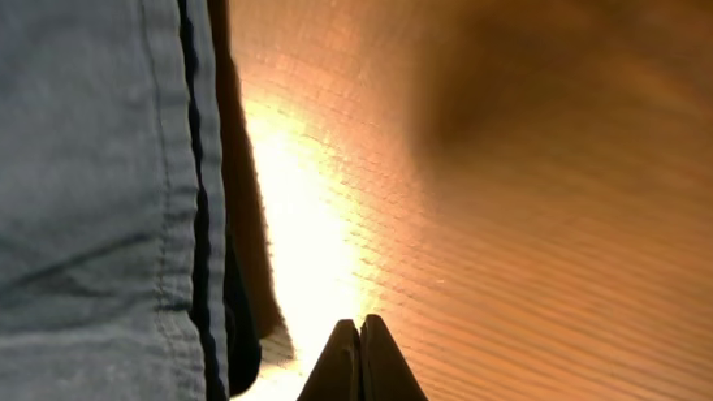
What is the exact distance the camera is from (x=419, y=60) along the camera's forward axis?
122 millimetres

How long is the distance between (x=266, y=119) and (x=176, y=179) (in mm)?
37

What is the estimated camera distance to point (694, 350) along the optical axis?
0.481 feet

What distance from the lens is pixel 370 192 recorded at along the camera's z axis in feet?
0.46

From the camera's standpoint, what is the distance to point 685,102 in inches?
4.68

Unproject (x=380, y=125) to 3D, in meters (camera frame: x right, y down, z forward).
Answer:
(0.007, -0.023, 0.130)

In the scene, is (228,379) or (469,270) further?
(228,379)

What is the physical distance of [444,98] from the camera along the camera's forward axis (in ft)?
0.41

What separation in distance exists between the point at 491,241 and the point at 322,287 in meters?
0.06

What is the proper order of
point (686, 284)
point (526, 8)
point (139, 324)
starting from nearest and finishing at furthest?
point (526, 8) < point (686, 284) < point (139, 324)

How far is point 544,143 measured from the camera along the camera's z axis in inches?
5.01

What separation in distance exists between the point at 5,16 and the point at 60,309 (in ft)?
0.35

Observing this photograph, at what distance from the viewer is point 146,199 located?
143 millimetres

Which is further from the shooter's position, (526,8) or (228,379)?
(228,379)

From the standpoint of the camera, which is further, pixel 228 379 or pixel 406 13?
pixel 228 379

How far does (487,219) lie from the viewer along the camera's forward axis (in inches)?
5.42

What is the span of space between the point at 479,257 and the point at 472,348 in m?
0.04

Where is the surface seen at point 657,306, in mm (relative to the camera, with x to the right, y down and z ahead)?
(102, 36, 142)

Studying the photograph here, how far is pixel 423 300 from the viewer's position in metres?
0.15

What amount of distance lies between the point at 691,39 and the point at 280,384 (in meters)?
0.18

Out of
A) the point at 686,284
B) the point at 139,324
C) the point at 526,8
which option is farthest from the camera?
the point at 139,324

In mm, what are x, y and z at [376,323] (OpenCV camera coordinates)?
(4, 26, 88)

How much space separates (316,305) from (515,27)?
11.2cm
